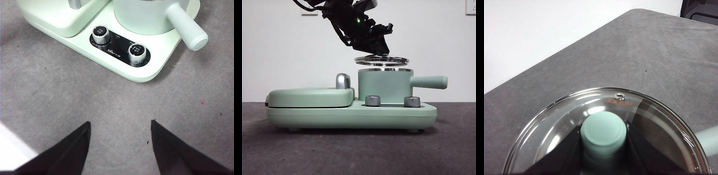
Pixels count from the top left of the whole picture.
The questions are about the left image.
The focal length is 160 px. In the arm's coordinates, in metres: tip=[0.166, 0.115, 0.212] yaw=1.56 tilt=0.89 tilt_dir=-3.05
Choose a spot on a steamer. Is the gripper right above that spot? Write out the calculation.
Steamer: at (146, 16)
Going straight down, the gripper lands at: (132, 156)
Error right in the image ≈ 0.037 m
Error up in the image ≈ 0.219 m
Image right, in the arm's axes = (cos(yaw), sin(yaw)) = (cos(1.56), sin(1.56)) = (0.011, 1.000)
Image up, in the arm's axes = (-sin(yaw), cos(yaw)) = (-1.000, 0.011)
Move = error right × image right + error up × image up = 0.037 × (0.011, 1.000) + 0.219 × (-1.000, 0.011) = (-0.219, 0.039) m
Goal = tip + move = (0.166, 0.115) + (-0.219, 0.039) = (-0.053, 0.154) m
Length of the move = √((-0.219)² + 0.039²) = 0.222 m
Lined up (within 0.02 m)? 0.222 ≥ 0.02, so no
